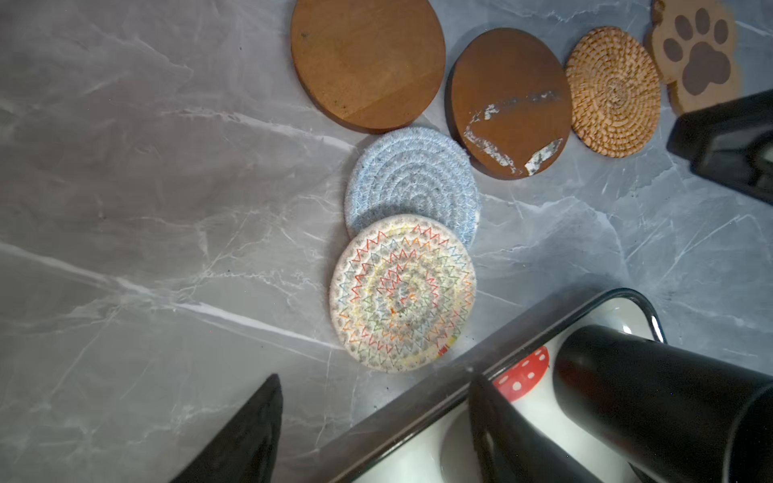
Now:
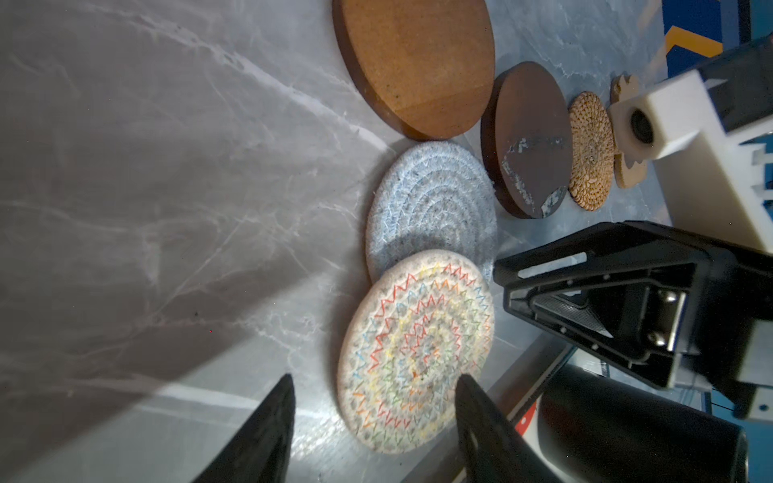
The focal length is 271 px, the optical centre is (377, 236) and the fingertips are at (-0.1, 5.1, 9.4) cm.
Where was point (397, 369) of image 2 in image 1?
[376, 304]
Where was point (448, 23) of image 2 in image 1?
[387, 33]
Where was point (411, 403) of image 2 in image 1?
[391, 334]
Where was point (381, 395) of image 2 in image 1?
[363, 321]
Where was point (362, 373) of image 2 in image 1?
[346, 301]
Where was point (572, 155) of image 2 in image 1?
[573, 104]
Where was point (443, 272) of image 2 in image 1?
[412, 231]
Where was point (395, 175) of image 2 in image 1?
[359, 164]
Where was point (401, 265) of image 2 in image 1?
[371, 225]
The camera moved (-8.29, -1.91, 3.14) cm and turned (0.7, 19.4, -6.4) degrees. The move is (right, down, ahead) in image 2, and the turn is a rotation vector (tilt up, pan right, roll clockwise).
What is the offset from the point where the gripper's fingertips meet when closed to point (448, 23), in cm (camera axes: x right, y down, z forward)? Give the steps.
Same point in image 1: (387, 33)
Lens distortion: small
With the camera's turn undone = (387, 33) rotated by (-0.7, -19.4, 6.4) degrees = (317, 29)
Shift in x = 317 - 448 = -131 px
Pixels from centre = 317 - 377 = -60 px
Depth = (focal length * move right - pixels from centre * move ahead) / shift = (271 * (-8.29) - (-60) * 3.14) / (-131) = (-2246.59 - (-188.4)) / (-131) = -2058.19 / (-131) = 15.7 cm
Right of the camera: about 4.1 cm
Down from the camera: about -11.5 cm
Offset = (right, down, depth) - fingertips = (4.1, -11.5, 15.7) - (-0.1, 5.1, 9.4) = (4.2, -16.6, 6.3) cm
Between the fingers? no
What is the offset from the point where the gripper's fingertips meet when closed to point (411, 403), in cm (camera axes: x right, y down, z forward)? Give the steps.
Same point in image 1: (391, 334)
Lens distortion: small
With the camera's turn undone = (391, 334) rotated by (-0.7, -19.4, 6.4) degrees = (285, 338)
Shift in x = 285 - 411 = -126 px
Pixels from centre = 285 - 377 = -92 px
Depth = (focal length * move right - pixels from centre * move ahead) / shift = (271 * (-8.29) - (-92) * 3.14) / (-126) = (-2246.59 - (-288.88)) / (-126) = -1957.71 / (-126) = 15.5 cm
Right of the camera: about 2.0 cm
Down from the camera: about 8.9 cm
Offset = (right, down, depth) - fingertips = (2.0, 8.9, 15.5) - (-0.1, 5.1, 9.4) = (2.1, 3.8, 6.1) cm
Between the fingers? no
